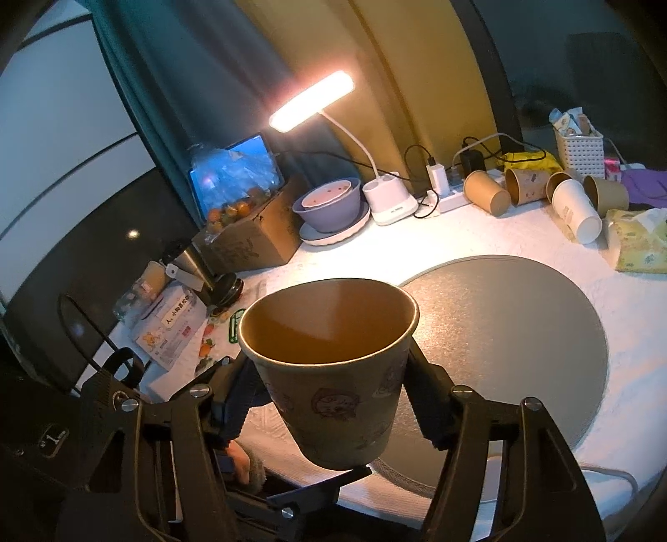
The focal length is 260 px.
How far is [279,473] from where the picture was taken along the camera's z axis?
21.3cm

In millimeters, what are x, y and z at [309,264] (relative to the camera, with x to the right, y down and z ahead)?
(-43, -17, 537)

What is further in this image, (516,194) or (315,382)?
(516,194)

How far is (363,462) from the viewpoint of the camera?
0.336 feet

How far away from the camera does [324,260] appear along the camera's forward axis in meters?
0.53

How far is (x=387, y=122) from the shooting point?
18.08 inches

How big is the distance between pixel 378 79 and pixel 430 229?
1.068ft

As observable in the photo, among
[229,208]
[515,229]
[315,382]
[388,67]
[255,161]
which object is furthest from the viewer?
[255,161]

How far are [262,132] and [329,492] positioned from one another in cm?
72.3

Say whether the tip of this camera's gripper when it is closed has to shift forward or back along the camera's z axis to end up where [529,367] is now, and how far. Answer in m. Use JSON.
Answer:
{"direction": "forward", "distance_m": 0.057}

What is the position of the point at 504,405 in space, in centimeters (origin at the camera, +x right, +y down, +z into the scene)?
(6.1, 4.6, 6.5)

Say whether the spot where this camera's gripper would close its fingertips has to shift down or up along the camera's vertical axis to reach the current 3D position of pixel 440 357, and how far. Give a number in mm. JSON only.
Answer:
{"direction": "down", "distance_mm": 57}

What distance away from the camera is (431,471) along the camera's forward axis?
162 millimetres

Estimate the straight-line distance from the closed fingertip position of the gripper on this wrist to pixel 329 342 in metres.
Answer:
0.002

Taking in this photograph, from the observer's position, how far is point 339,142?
0.53 meters

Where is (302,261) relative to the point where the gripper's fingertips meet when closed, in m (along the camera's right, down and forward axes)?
(-0.061, -0.061, 0.431)

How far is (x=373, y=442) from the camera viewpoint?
0.319ft

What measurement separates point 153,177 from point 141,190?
0.06 meters

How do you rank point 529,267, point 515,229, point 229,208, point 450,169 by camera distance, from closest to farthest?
point 529,267, point 515,229, point 450,169, point 229,208

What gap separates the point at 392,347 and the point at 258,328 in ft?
0.20

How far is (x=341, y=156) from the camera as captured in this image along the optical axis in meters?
0.56

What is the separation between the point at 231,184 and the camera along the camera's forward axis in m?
0.59

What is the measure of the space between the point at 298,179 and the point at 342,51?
0.36 metres

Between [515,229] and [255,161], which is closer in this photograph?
[515,229]

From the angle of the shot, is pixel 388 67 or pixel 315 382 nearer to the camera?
pixel 315 382

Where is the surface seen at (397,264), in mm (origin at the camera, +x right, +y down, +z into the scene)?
(113, -13, 419)

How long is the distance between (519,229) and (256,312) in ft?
1.39
